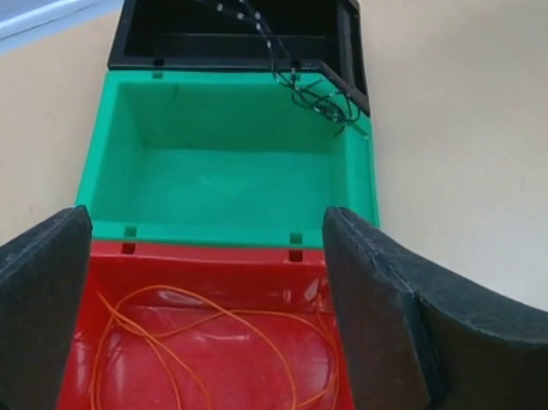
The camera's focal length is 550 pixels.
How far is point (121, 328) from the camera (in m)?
0.342
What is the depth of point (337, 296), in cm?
13.2
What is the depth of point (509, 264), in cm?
36.1
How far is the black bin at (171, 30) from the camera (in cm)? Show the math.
True size ≈ 18.5 cm
Opposite edges: (124, 1), (359, 27)
Size in pixels = sqrt((359 - 124)^2 + (27 - 1)^2) = 236 px
Distance from the camera = focal length * true size / size in pixels = 550 * 18.5 / 236 = 43.1 cm
